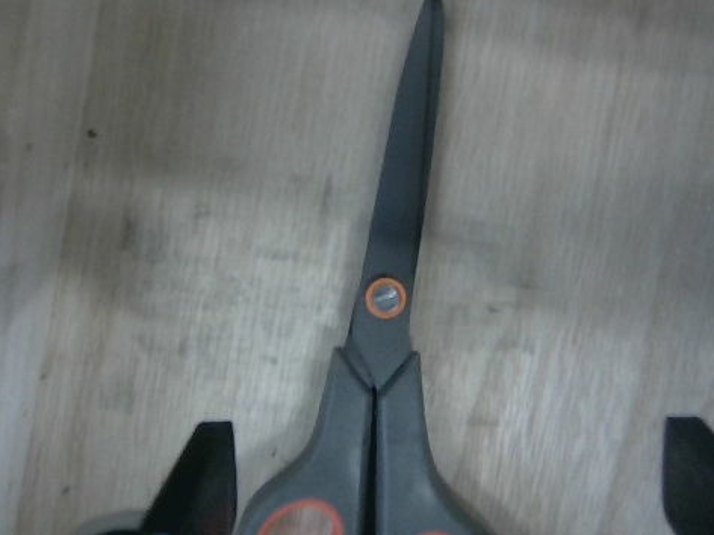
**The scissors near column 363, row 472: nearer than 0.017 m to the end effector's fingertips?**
No

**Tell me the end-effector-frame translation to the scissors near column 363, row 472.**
Left 0.019 m, down 0.021 m, forward 0.022 m

